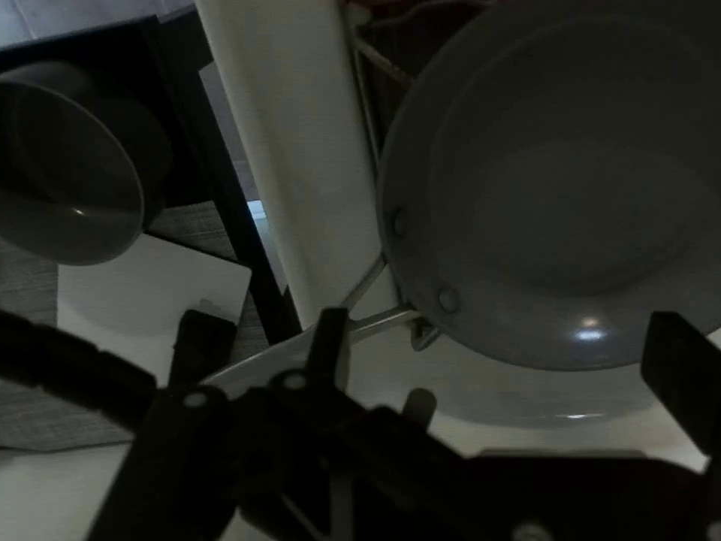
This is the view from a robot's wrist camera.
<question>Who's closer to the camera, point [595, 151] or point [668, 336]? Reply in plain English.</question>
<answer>Between point [595, 151] and point [668, 336], the one closer to the camera is point [668, 336].</answer>
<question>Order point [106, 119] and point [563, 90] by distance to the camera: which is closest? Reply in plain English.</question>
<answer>Weighing point [106, 119] against point [563, 90] for camera distance, the nearer is point [563, 90].</answer>
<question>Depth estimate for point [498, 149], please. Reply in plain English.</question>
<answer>In this image, the depth of point [498, 149] is roughly 28 cm.</answer>
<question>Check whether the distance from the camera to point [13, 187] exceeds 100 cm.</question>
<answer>nope</answer>
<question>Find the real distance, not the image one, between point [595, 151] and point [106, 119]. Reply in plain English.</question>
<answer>The vector from point [595, 151] to point [106, 119] has a length of 36 cm.</answer>
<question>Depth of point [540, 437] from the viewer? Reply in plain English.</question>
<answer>Measured from the camera, point [540, 437] is 45 cm away.</answer>
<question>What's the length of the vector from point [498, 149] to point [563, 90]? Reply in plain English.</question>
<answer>A string stretched from point [498, 149] to point [563, 90] would measure 4 cm.</answer>
